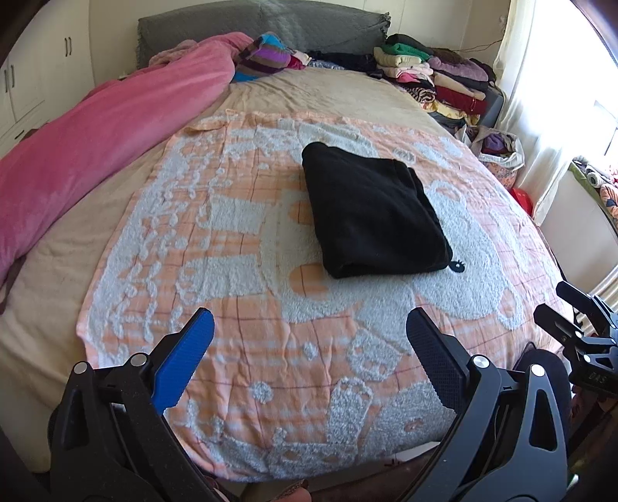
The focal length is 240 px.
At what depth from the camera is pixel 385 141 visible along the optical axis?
60.3 centimetres

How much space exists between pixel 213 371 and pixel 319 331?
0.123m

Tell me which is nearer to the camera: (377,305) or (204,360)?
(204,360)

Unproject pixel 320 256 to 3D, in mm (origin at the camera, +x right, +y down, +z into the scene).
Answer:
(17, 14, 317)

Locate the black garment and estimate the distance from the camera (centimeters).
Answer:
(370,216), 28.9 centimeters

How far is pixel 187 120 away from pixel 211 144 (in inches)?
8.41

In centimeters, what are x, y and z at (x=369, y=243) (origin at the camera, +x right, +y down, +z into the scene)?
(7.3, -0.3, 27.7)

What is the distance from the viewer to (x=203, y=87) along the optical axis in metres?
0.598

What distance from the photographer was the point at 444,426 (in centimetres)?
18.8

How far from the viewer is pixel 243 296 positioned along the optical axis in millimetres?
263

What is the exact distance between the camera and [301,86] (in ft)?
3.028

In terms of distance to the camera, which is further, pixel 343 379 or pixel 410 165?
pixel 410 165

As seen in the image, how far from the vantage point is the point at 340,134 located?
56.4 centimetres

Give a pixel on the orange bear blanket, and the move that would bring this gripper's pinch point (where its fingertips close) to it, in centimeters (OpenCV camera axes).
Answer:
(240, 270), offset (-8.4, -0.4, 15.7)

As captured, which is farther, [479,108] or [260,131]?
[479,108]

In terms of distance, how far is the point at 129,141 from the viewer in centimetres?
40.5

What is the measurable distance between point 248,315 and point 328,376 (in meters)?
0.108

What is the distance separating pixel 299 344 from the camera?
0.773ft

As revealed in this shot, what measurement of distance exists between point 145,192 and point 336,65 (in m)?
1.751
